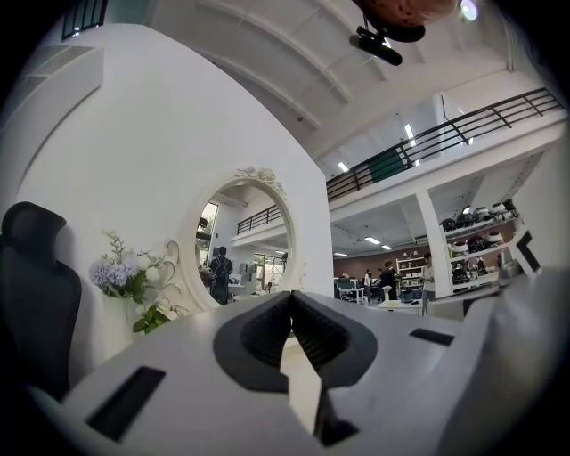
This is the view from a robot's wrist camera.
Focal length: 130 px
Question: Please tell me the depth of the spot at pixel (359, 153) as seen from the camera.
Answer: around 4.113 metres

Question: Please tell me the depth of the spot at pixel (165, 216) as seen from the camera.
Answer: around 0.346 metres

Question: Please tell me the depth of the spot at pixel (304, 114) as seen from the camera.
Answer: around 3.547 metres

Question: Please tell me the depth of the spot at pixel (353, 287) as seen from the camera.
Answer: around 4.798 metres

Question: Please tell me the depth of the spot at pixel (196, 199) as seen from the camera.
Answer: around 0.418 metres

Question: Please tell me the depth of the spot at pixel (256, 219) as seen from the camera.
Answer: around 0.619 metres

